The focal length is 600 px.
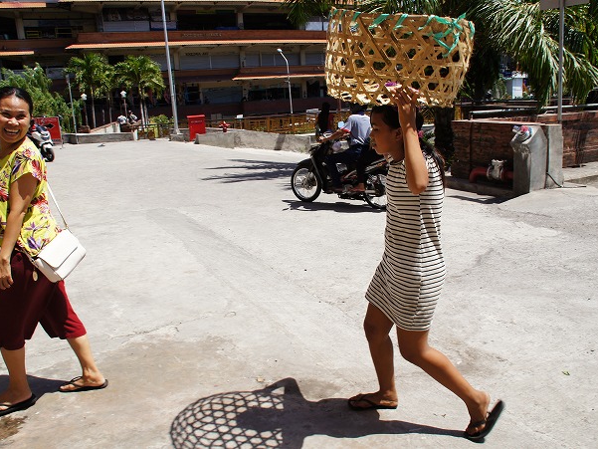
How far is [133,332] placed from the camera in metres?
4.72

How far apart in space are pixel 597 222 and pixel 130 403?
20.5ft

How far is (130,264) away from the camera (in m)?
6.46

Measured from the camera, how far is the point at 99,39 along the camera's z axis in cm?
4477

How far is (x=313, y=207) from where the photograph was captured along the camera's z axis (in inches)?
373

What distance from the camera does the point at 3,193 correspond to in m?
3.35

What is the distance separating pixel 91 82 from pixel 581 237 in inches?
1603

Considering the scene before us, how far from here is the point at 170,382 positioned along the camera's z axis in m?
3.84

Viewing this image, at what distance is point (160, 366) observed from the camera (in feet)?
13.4

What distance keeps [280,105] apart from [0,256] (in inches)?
2009

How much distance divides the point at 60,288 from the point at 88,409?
732 millimetres

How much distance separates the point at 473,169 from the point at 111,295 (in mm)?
7091

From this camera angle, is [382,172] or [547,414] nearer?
[547,414]

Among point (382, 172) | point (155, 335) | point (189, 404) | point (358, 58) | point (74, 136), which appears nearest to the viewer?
point (358, 58)

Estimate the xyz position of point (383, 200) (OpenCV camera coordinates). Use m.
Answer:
(1.28, -0.36, 9.10)

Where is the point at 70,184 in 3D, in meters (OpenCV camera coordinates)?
(-5.00, -0.87, 13.32)

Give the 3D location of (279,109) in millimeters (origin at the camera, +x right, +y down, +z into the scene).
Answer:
(-1740, -10128, 53057)

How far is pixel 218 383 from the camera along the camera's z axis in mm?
3800

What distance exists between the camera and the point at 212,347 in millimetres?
4360

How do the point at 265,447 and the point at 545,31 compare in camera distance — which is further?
the point at 545,31

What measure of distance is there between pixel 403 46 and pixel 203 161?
571 inches

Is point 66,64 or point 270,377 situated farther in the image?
point 66,64

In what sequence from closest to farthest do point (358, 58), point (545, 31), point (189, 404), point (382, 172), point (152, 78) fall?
point (358, 58)
point (189, 404)
point (382, 172)
point (545, 31)
point (152, 78)
